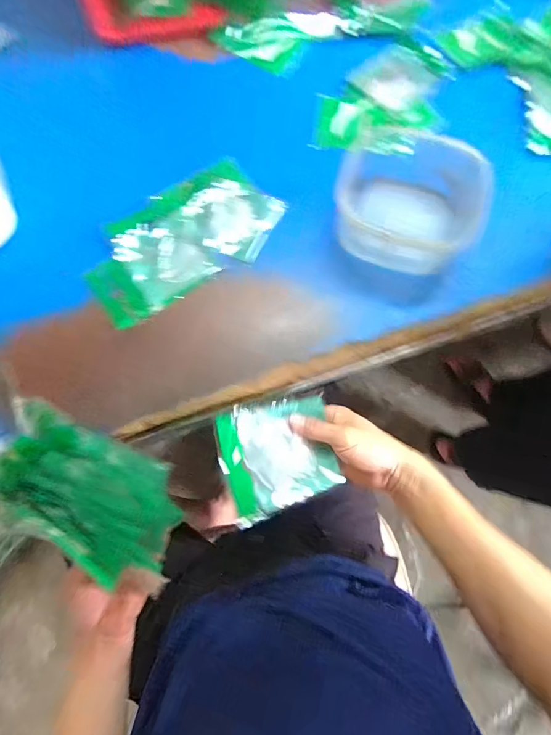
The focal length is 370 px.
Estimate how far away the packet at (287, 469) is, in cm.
39.7
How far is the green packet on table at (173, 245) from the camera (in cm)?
49.4
